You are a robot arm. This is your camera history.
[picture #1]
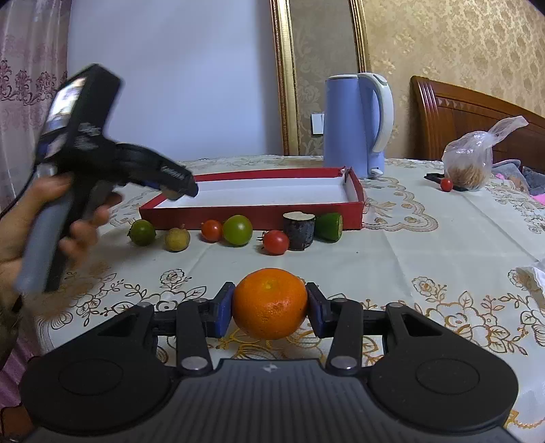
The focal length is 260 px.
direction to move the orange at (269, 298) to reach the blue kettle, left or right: right
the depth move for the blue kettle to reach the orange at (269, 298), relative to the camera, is closer
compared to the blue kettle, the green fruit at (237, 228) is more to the left in this shot.
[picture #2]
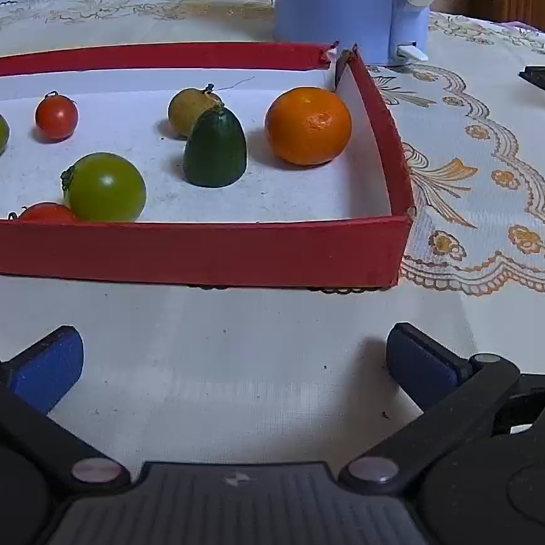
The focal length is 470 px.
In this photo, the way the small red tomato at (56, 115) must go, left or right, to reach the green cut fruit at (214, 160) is right.
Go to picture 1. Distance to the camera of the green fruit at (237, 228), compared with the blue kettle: closer.
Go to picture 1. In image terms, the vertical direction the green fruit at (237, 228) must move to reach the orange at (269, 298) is down.
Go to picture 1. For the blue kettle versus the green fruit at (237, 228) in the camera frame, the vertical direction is up.
